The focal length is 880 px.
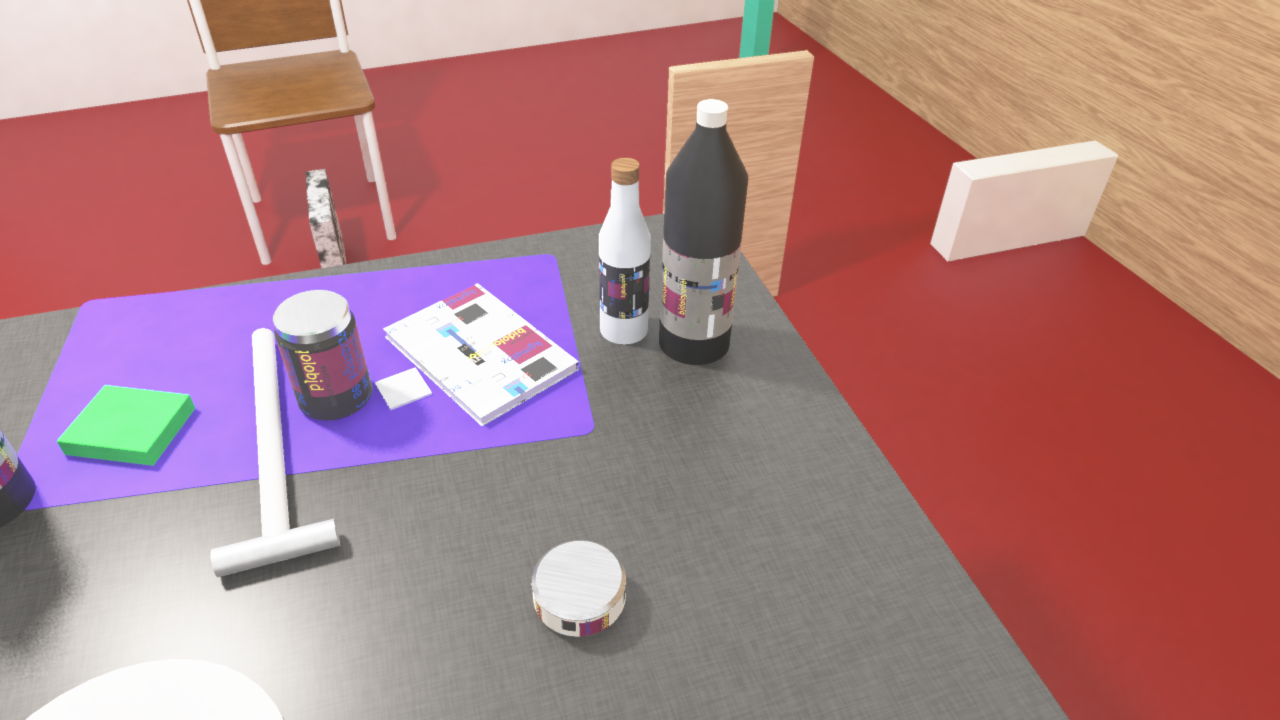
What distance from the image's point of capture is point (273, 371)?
3.310ft

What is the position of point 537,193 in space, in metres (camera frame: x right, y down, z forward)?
(-0.352, -0.571, 3.030)

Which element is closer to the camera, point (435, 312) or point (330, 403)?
point (330, 403)

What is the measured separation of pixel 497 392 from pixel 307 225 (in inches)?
83.63

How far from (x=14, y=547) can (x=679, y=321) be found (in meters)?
0.707

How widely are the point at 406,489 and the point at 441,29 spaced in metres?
3.308

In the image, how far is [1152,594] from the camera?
6.141 feet

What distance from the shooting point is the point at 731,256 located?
0.971 meters

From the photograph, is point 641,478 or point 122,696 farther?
point 641,478

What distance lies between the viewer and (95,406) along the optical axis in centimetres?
96.0

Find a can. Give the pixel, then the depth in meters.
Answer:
[579, 588], 0.785 meters

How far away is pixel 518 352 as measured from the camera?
105.1cm

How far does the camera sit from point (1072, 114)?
282.0cm

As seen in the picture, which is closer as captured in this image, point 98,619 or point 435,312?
point 98,619

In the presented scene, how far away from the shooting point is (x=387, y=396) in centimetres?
100.6

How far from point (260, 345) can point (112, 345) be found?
196 millimetres

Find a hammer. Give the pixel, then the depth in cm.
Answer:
(271, 482), 88.0 cm

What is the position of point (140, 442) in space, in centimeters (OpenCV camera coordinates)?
(-52.1, 8.6, 92.2)

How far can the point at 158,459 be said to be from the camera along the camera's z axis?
3.064 ft
